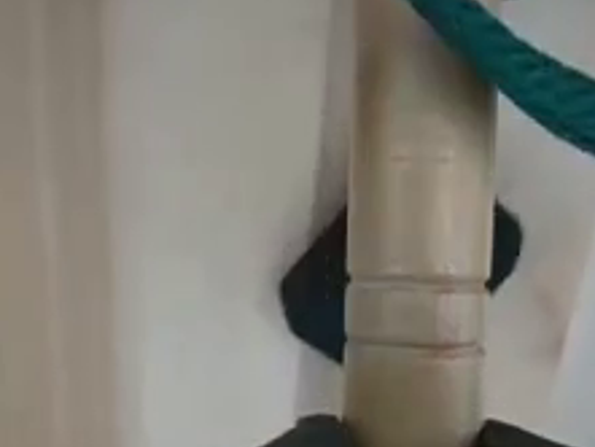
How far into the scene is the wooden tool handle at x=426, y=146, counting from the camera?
about 9.7 centimetres
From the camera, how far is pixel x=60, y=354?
about 23.3 centimetres
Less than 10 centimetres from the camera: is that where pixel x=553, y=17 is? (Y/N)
N
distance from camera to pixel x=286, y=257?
about 23.5 centimetres
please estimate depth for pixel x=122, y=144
about 21.5 centimetres
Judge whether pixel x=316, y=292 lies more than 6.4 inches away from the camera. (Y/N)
Y
